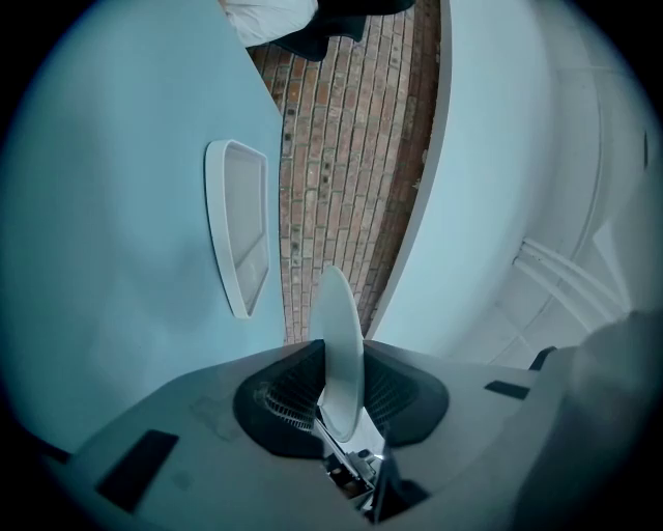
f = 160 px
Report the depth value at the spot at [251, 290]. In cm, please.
31.3 cm
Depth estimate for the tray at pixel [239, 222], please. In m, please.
0.255 m
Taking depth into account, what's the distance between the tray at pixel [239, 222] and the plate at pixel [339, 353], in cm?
27.2 cm
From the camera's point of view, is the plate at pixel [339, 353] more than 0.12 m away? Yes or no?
no
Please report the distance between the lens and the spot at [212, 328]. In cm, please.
18.8 cm
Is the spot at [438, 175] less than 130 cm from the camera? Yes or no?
yes
